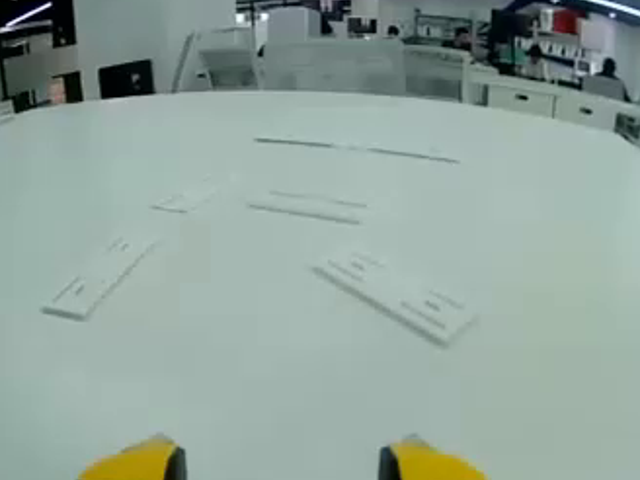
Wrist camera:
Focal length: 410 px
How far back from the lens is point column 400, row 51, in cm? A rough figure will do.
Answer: Estimated at 118 centimetres.
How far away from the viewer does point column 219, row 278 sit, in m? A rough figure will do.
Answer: 0.26 metres from the camera.
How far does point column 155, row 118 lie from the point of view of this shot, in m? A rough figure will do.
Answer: 0.87 metres from the camera.
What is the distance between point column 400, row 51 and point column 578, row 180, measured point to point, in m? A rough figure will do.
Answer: ~0.87 metres
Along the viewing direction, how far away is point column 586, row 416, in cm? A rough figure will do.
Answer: Its depth is about 15 centimetres.
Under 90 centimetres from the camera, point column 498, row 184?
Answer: Yes.
